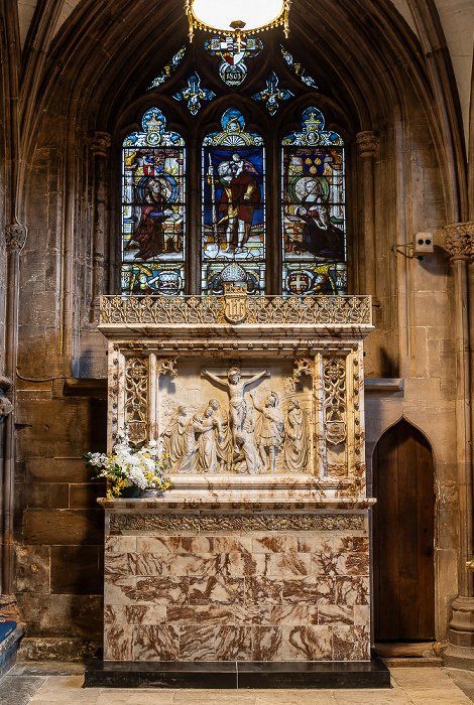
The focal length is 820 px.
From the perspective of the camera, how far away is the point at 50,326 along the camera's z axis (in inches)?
375

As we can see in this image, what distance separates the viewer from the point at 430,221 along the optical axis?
9.55 m

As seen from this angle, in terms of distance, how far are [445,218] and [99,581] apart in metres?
5.72

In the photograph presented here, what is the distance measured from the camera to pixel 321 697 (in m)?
7.47

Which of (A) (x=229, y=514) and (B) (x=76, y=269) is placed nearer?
(A) (x=229, y=514)

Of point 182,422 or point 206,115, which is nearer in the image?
point 182,422

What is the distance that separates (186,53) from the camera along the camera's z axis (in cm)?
1078

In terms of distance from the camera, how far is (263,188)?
10.6 metres

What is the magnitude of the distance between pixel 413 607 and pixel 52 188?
639 cm

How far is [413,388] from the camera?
30.4 feet

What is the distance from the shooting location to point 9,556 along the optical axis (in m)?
9.05

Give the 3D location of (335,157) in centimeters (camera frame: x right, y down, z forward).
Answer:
(128, -254, 1067)

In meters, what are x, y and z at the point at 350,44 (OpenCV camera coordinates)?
(1.39, -3.77, 10.05)

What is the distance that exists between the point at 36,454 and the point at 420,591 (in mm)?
4579

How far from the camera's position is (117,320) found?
8.50 meters

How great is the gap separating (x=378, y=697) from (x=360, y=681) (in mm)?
282

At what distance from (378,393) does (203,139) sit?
13.5ft

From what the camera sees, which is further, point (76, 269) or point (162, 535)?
point (76, 269)

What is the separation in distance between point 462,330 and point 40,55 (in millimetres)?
5764

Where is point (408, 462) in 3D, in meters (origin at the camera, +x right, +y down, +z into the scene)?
(1.96, 1.26, 9.34)

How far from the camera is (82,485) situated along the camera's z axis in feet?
30.2
